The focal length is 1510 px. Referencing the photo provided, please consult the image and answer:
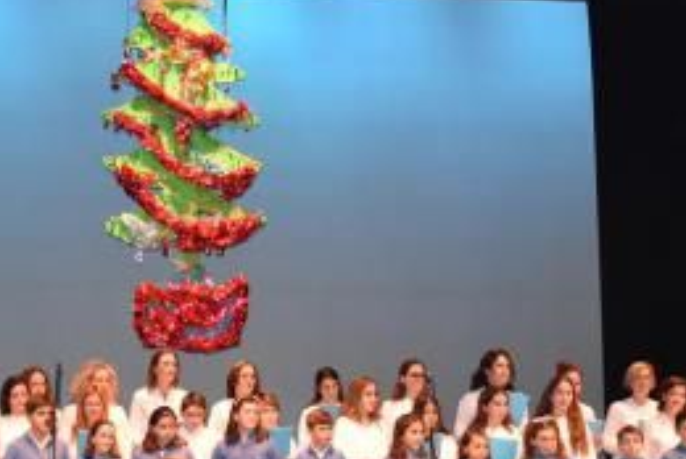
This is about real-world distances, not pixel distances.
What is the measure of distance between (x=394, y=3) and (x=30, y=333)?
3334 millimetres

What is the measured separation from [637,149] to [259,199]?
271cm

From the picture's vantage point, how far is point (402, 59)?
34.2 feet

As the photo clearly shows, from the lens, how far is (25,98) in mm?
9969

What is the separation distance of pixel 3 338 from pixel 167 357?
2.13 meters

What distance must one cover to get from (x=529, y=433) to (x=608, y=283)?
3130 millimetres

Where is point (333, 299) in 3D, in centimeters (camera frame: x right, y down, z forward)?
(-6, 47, 1016)

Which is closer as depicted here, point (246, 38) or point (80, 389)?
point (80, 389)

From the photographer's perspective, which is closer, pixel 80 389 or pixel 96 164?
pixel 80 389

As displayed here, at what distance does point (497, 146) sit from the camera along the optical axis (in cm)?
1043

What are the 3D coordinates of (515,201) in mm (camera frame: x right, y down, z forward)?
(1179, -187, 10418)

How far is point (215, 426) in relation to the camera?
8169 mm

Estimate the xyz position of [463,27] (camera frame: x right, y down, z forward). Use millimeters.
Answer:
(820, -1381, 10488)

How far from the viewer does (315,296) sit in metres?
10.1

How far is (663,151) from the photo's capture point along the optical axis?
10.7 meters

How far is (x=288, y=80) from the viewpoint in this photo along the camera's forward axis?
1025 centimetres

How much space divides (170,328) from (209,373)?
0.42 meters

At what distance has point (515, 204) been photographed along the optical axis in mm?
10409

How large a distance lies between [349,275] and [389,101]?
1227mm

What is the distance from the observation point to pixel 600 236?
1063 centimetres
